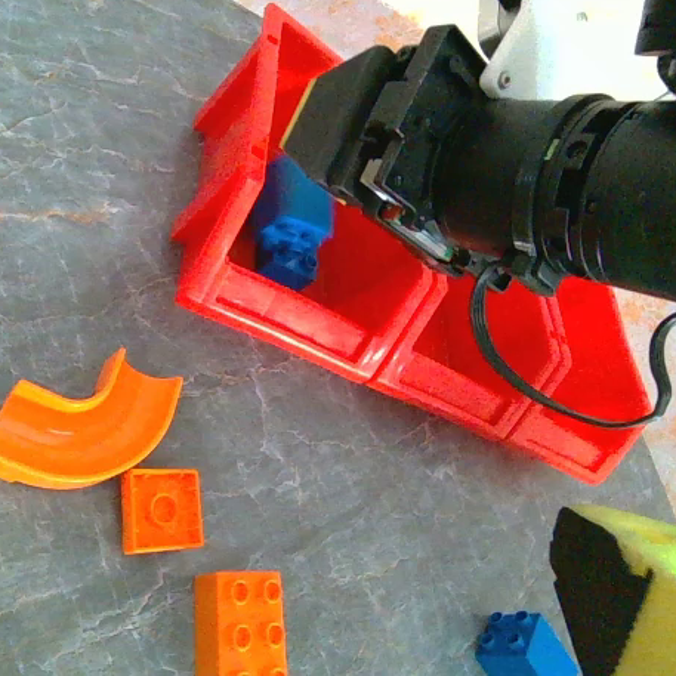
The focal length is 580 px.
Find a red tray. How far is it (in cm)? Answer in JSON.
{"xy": [379, 320], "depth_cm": 31.4}
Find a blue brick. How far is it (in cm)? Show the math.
Location: (518, 645)
Edges: (478, 643), (561, 643)
Span in pixels = 561 - 478 = 83 px
Real span ≈ 4.4 cm
Distance = focal length × real span / span in pixels = 580 × 4.4 / 83 = 30.7 cm
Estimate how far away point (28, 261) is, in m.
0.259
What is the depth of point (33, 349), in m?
0.244
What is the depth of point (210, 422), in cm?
28.2
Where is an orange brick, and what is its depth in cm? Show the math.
Location: (238, 605)
Edges: (196, 624), (283, 623)
Span in pixels = √((283 - 196)² + (624 - 623)²) = 87 px
Real span ≈ 3.5 cm
Distance = focal length × real span / span in pixels = 580 × 3.5 / 87 = 23.3 cm
